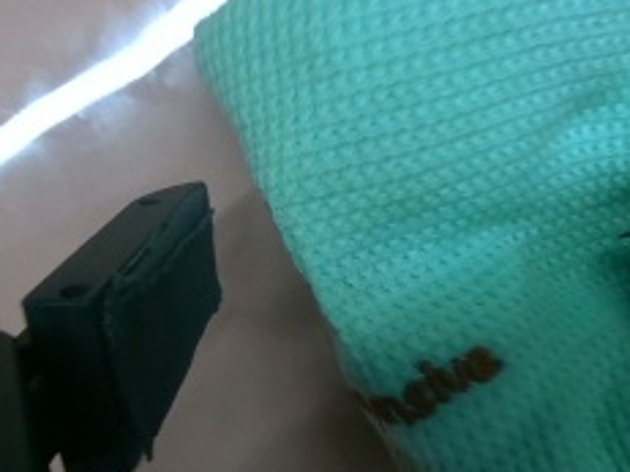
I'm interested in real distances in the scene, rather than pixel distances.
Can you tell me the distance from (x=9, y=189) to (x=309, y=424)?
2.93 inches

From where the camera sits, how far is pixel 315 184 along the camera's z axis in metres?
0.082

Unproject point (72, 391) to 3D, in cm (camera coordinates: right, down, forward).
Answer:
(-2.8, 1.8, 7.4)

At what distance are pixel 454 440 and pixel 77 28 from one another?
10.0 cm

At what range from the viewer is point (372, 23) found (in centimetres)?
7.7

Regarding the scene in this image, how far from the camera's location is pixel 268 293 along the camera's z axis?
0.121 meters

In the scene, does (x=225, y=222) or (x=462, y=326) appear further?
(x=225, y=222)

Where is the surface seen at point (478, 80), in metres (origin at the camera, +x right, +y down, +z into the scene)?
(0.022, -0.021, 0.077)

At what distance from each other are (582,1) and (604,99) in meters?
0.015

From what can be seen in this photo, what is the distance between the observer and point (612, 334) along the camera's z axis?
0.088m

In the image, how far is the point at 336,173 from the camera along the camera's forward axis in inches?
3.18

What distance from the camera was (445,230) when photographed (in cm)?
8.3

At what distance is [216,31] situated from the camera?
8.6 centimetres

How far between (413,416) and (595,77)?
0.181 feet

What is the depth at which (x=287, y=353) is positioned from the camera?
4.79 inches

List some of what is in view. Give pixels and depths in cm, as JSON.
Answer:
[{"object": "mint-green knitted cloth", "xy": [519, 156], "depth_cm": 8.0}]

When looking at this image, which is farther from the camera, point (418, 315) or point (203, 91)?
point (203, 91)
